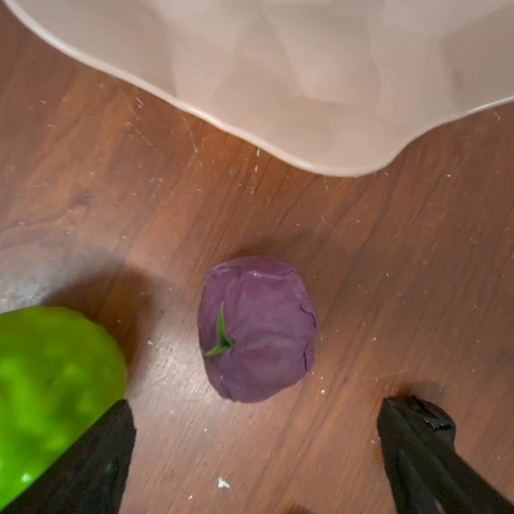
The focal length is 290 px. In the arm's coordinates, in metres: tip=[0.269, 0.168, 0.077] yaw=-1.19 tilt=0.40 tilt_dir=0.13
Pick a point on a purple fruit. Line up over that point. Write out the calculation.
Purple fruit: at (257, 311)
Spot straight below the gripper: (250, 387)
Offset right in the image ≈ 0.003 m
Offset up in the image ≈ 0.028 m
Image right, in the arm's axes = (cos(yaw), sin(yaw)) = (cos(-1.19), sin(-1.19)) = (0.372, -0.928)
Image up, in the arm's axes = (-sin(yaw), cos(yaw)) = (0.928, 0.372)
Move = offset right × image right + offset up × image up = 0.003 × (0.372, -0.928) + 0.028 × (0.928, 0.372) = (0.027, 0.008) m
Target = tip + move = (0.269, 0.168) + (0.027, 0.008) = (0.296, 0.176) m
Length of the move = √(0.027² + 0.008²) = 0.028 m
Already lined up (within 0.02 m)? 0.028 ≥ 0.02, so no
